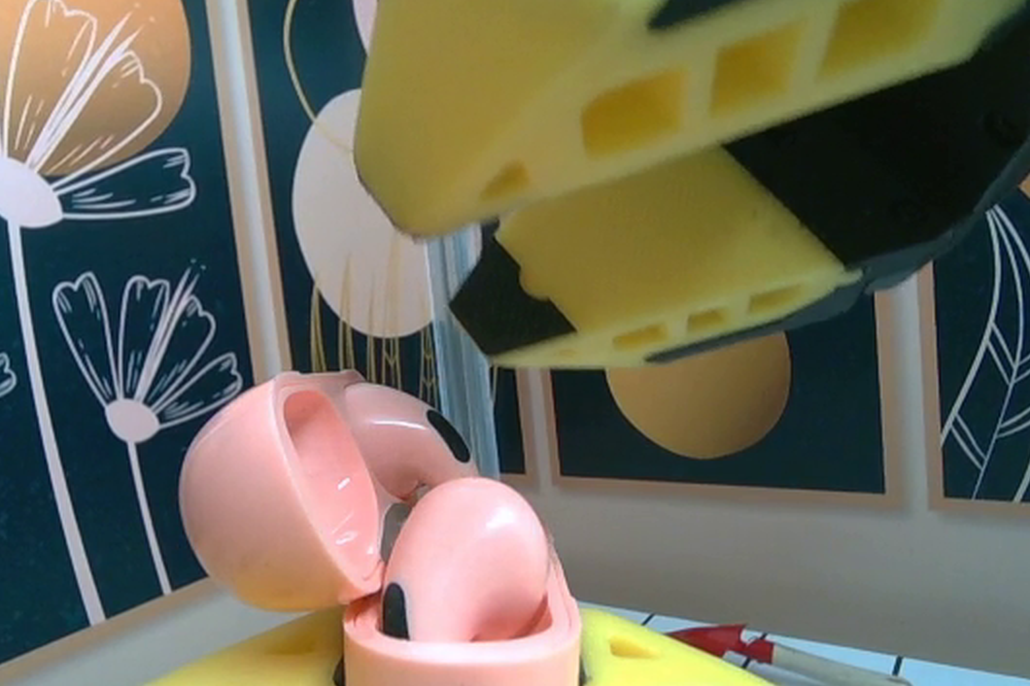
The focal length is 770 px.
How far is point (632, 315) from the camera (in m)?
0.127
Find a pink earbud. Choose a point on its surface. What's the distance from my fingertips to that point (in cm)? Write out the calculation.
Where the fingertips would meet: pixel (462, 651), depth ≈ 9.4 cm
Pink earbud: pixel (469, 560), depth ≈ 7.4 cm
Ahead = object depth - fingertip depth = 7.4 - 9.4 = -2.0 cm
Right of the fingertips ≈ 0.0 cm
Down from the fingertips ≈ -1.6 cm
Total distance = √(ahead² + right² + down²) = √((-2.0)² + 0.0² + (-1.6)²) = 2.6 cm
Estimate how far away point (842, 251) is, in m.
0.124
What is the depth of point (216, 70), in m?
0.626
